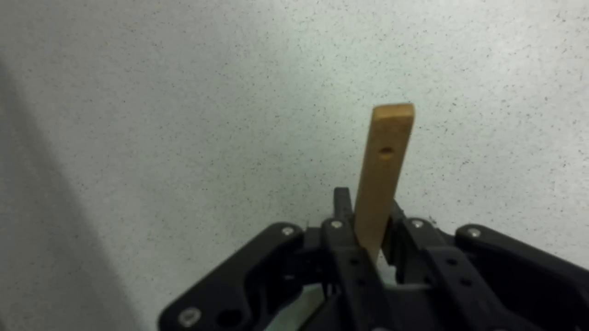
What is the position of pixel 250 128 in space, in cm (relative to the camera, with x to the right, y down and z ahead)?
(-4.6, -3.9, 33.8)

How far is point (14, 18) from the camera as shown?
41.2 cm

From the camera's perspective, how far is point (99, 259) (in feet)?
1.366

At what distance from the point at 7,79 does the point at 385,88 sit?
464 mm

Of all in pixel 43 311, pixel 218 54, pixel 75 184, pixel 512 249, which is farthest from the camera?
pixel 75 184

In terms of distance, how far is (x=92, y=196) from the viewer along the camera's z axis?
0.409 meters

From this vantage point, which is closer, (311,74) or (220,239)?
(311,74)

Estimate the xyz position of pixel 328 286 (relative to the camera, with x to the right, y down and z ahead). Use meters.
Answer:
(0.011, 0.040, 0.112)

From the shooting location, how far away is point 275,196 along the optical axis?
339 mm

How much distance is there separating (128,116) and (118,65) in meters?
0.057

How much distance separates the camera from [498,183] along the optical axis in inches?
10.94

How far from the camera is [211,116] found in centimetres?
34.9

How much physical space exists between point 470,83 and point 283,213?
0.202 m

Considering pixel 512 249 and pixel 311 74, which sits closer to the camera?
pixel 512 249

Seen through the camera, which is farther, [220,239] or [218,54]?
[220,239]

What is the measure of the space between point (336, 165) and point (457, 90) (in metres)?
0.120

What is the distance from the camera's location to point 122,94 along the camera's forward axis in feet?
1.244

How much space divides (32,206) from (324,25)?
0.399 meters

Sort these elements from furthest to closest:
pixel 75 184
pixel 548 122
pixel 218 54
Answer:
pixel 75 184
pixel 218 54
pixel 548 122

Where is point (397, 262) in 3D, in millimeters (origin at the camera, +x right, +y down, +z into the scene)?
(42, 39, 139)

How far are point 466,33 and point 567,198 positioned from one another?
0.153 meters

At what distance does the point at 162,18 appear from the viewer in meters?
0.353

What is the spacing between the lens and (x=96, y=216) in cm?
41.1
